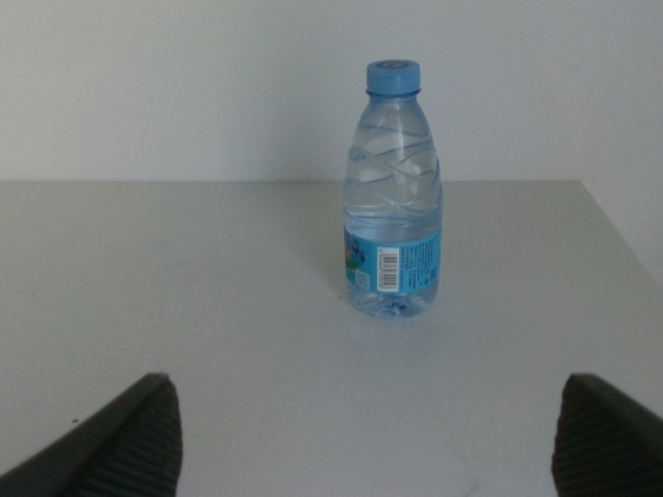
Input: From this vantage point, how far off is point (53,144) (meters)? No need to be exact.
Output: 0.63
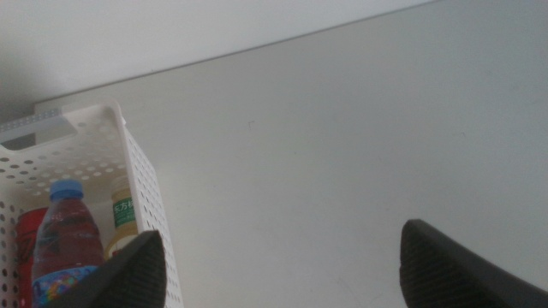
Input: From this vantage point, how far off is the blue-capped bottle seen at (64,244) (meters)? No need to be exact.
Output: 0.36
